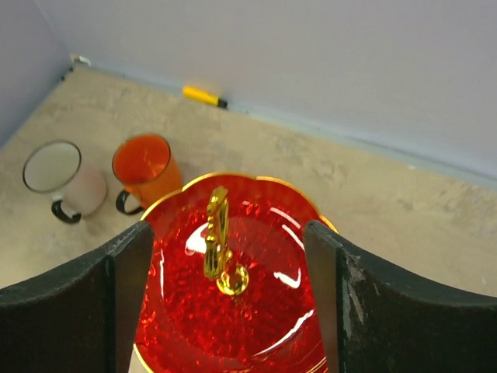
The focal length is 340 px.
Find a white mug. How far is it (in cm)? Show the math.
Position in the image: (47, 180)
Edge pixels: (36, 150), (94, 211)
Span in the image = √((94 − 36)² + (211 − 150)²) = 84 px
Physical span ≈ 12.3 cm
Distance = focal length × physical span / span in the image = 340 × 12.3 / 84 = 49.8 cm
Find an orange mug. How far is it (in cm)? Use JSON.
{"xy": [141, 163], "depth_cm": 53.5}
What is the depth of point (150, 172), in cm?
55.4
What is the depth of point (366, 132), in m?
0.559
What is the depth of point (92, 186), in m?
0.516
